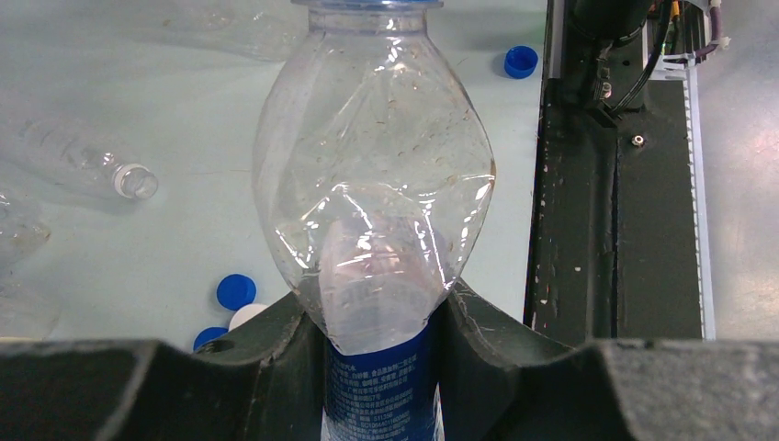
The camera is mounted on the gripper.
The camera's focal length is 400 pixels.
Q1. Quick check: width of the round blue plastic cap at (520, 63)?
a: 3.0 cm
b: 5.6 cm
A1. a

Q2. Given the bottle at (374, 176) and the round blue plastic cap at (520, 63), return the one farther from the camera.
a: the bottle
b: the round blue plastic cap
A2. b

Q3. What is the direct line distance between the bottle at (374, 176) and the round blue plastic cap at (520, 63)?
a: 35.2 cm
b: 63.1 cm
A3. a

